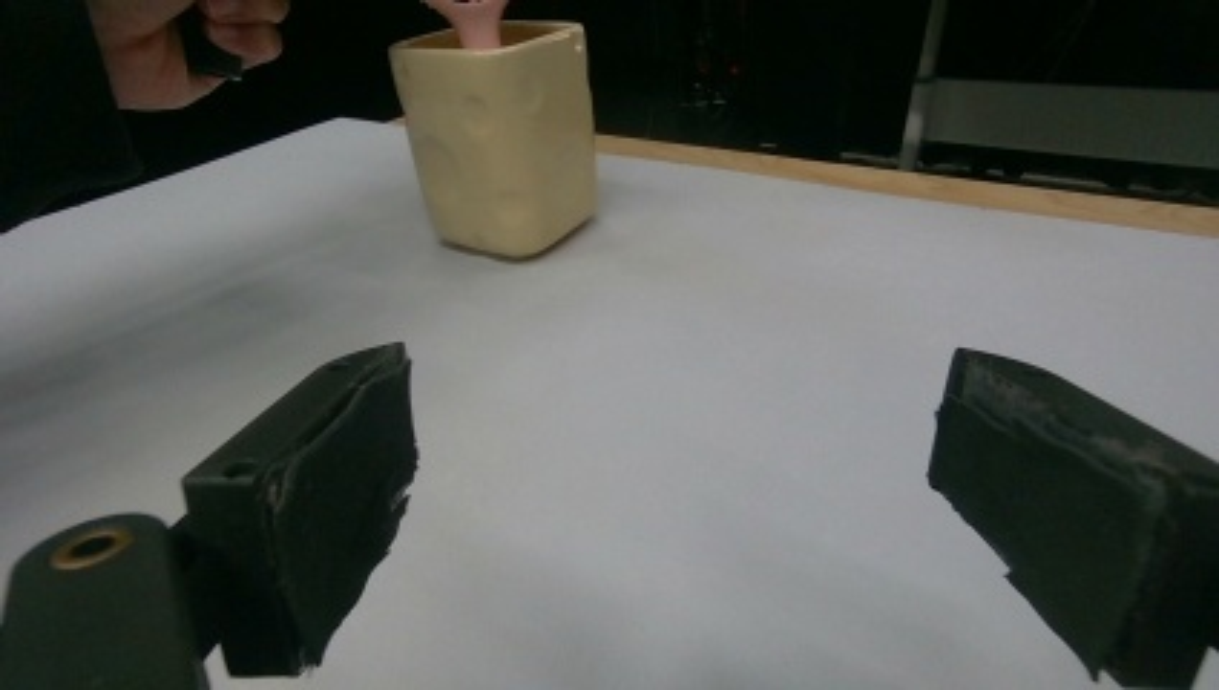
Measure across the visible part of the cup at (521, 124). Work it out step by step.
True span ≈ 10.2 cm
Endpoints: (408, 137), (594, 117)
Span in pixels = √((594 − 408)² + (137 − 117)²) = 187 px
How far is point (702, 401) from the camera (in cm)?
24.4
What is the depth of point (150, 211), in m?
0.47
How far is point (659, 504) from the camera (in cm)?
20.5
